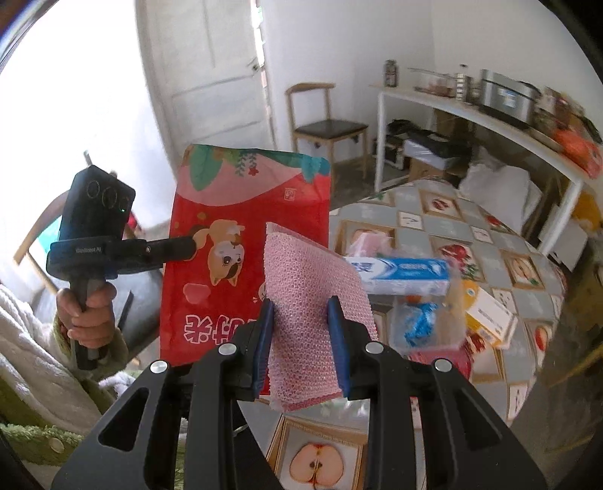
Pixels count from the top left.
So how far away from us is the spot at (380, 214) in this picture (centimeters)?
Answer:
approximately 54.1 cm
Any wooden chair in view? (Y/N)
Answer:
Y
Is the spot at (373, 346) further away from the camera than the white shelf table @ (471, 113)? (Y/N)
Answer:
N
